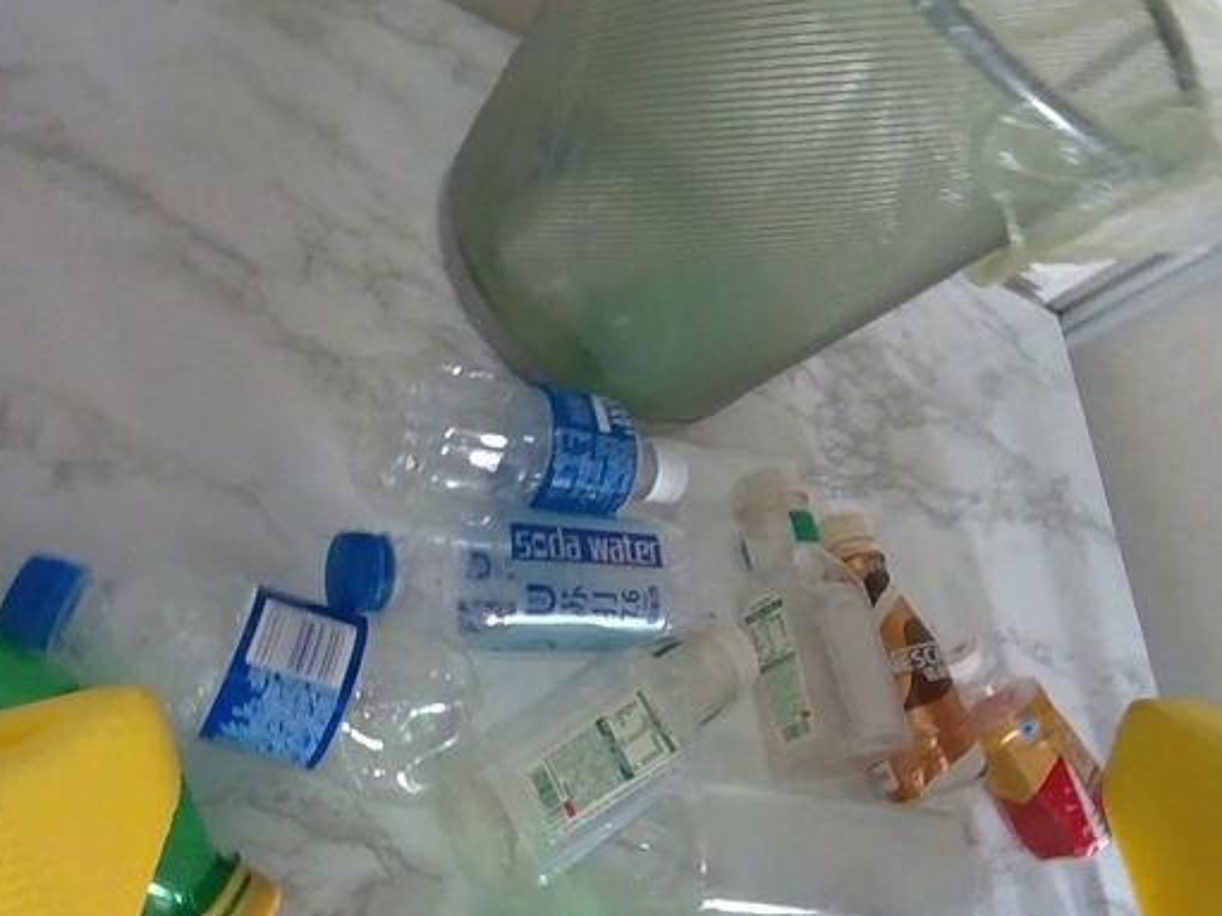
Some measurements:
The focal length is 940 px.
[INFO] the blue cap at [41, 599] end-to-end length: 28 mm
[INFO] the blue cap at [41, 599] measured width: 20 mm
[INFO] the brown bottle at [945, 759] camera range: 479 mm
